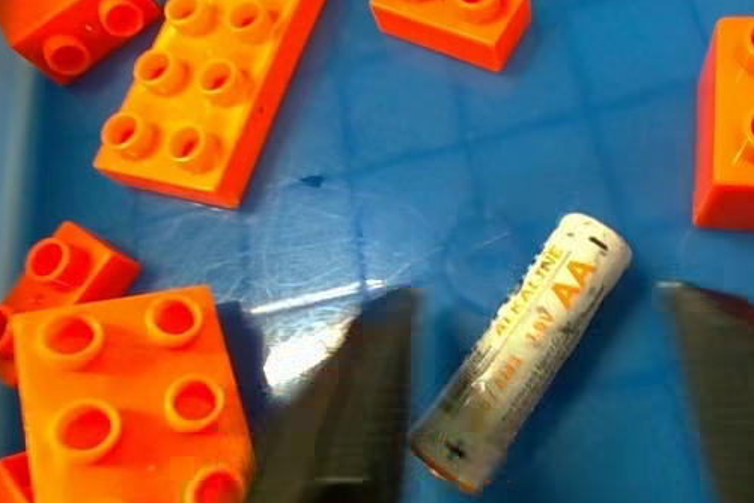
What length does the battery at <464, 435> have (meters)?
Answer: Approximately 0.050 m.
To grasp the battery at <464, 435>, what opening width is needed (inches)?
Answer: Approximately 0.5 in.
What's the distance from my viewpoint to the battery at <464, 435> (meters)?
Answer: Approximately 0.096 m.
